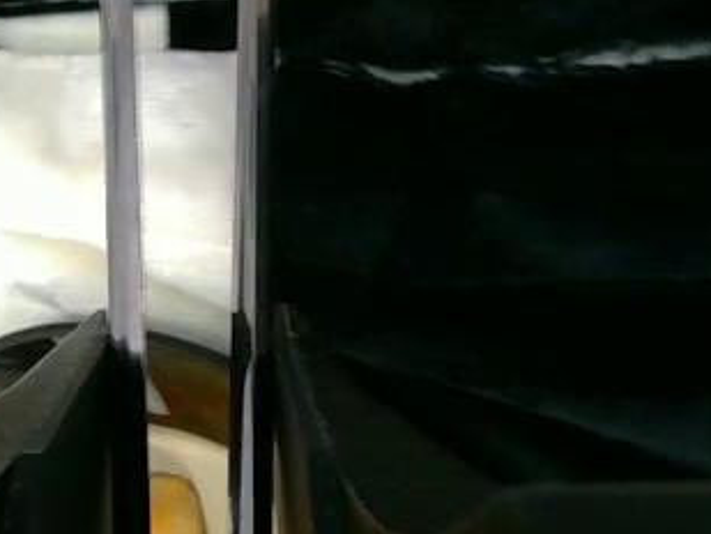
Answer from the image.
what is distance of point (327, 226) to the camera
I'd estimate 18.5 cm.
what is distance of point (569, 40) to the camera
I'd estimate 16.2 cm.
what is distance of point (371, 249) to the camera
I'd estimate 18.4 cm.
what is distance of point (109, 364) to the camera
I'd estimate 11.9 cm.
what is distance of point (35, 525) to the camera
I'd estimate 7.6 cm.
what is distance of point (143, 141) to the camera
I'd estimate 19.5 cm.
